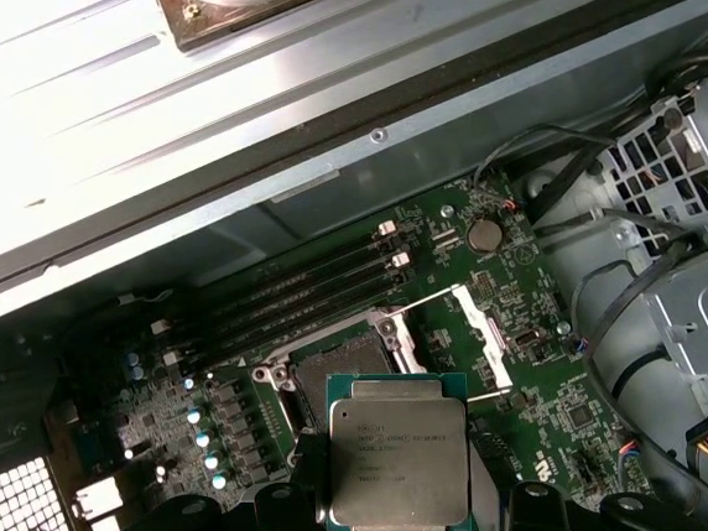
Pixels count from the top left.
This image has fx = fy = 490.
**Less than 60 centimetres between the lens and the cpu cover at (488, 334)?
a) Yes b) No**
a

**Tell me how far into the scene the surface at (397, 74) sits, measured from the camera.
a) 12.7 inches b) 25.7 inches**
a

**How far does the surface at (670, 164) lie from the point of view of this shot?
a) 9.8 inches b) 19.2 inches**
a

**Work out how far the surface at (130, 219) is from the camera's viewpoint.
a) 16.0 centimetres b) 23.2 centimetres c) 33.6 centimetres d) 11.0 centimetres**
a

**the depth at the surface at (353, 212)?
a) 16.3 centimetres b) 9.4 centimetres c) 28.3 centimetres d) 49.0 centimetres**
c

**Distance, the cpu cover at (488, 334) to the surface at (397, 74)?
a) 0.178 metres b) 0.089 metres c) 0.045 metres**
a

